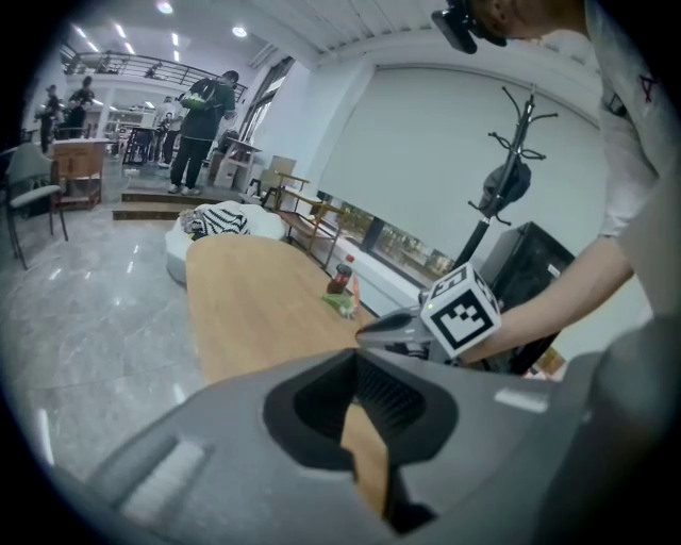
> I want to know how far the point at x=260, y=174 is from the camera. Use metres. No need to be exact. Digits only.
2.13
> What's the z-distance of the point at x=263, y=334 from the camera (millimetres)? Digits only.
316
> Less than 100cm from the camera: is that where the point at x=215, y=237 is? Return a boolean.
true
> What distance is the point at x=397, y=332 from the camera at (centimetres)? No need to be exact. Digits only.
20
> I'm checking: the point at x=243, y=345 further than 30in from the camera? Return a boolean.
false
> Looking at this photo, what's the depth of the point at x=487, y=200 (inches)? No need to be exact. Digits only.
23
